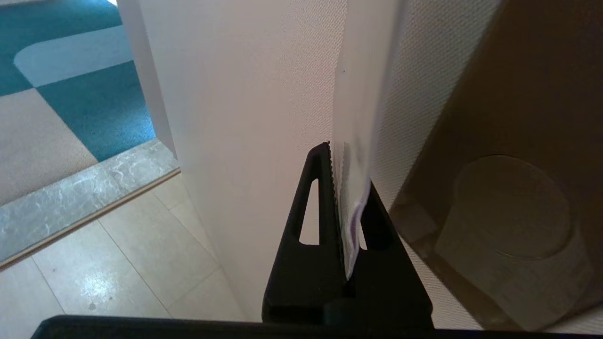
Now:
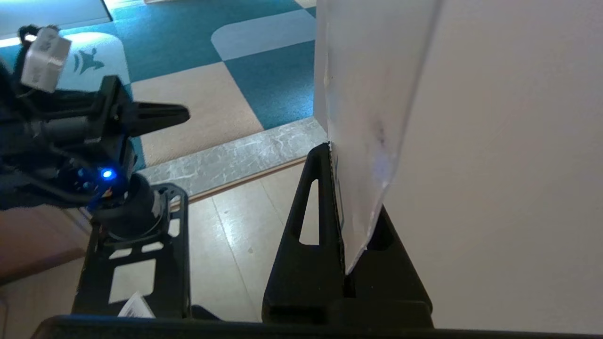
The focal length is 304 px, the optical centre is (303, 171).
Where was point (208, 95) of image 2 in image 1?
[16, 131]
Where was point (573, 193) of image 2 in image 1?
[282, 198]
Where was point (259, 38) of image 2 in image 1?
[83, 57]
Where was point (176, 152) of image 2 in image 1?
out of view
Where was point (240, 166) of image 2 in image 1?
[69, 211]
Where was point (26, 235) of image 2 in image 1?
out of view
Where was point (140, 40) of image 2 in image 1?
out of view
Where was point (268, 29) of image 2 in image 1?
[94, 46]
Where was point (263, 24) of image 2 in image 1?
[87, 41]
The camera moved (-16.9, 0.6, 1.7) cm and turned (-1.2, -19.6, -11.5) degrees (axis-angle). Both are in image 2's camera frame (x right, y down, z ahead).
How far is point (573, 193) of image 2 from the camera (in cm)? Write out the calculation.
In image 1: (282, 198)
Lens distortion: small
Corrected for the turn = (282, 198) rotated by (1.2, 19.6, 11.5) degrees = (383, 198)
Parallax in x = 383 - 573 = -190 px
Pixels from centre = 383 - 303 = 80 px
Depth = (focal length * move right - pixels from centre * move ahead) / parallax = (304 * (-16.9) - 80 * 1.7) / (-190) = (-5137.6 - 136) / (-190) = -5273.6 / (-190) = 27.8 cm
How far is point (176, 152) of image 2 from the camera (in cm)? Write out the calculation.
In image 1: out of view, so can't triangulate
Depth: about 132.4 cm
